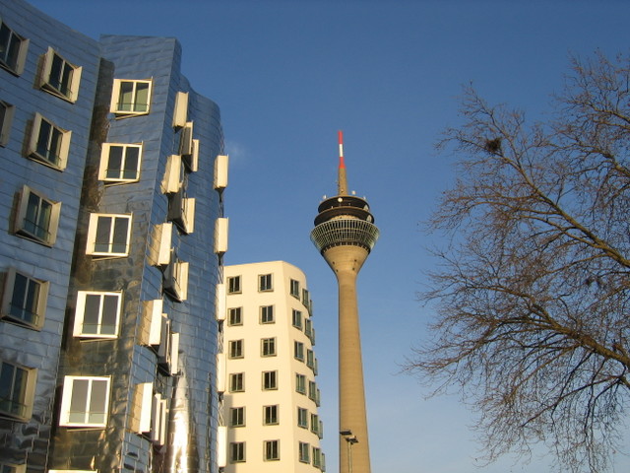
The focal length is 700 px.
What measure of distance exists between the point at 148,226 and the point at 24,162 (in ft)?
19.6

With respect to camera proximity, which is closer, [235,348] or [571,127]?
[571,127]

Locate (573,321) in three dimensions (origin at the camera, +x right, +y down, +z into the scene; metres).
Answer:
(4.94, 1.63, 13.47)

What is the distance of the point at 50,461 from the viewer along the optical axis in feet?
87.2

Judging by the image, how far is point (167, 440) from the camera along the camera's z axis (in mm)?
33531

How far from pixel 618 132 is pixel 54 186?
23.0 m

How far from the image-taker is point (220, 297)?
131 feet

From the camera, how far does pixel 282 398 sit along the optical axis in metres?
57.9

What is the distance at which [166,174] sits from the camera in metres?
34.2

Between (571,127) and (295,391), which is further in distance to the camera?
(295,391)

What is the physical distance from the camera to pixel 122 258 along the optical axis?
30891mm

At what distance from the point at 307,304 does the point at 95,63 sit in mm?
35534

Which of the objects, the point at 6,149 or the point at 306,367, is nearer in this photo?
the point at 6,149

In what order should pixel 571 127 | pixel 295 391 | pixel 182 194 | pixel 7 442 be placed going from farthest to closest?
pixel 295 391, pixel 182 194, pixel 7 442, pixel 571 127

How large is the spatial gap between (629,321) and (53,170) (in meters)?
24.3

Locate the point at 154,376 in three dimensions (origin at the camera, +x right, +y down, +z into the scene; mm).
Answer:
(-7091, 6181, 31016)

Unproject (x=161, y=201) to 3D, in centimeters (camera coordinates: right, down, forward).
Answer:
(-728, -166, 3350)

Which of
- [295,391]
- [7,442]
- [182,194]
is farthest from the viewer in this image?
[295,391]

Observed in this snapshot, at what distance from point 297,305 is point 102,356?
115 ft

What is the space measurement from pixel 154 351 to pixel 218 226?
1188cm

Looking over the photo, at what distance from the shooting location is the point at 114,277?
30438mm

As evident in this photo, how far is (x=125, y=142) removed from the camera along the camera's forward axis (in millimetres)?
33875

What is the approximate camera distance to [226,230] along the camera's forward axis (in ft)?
136
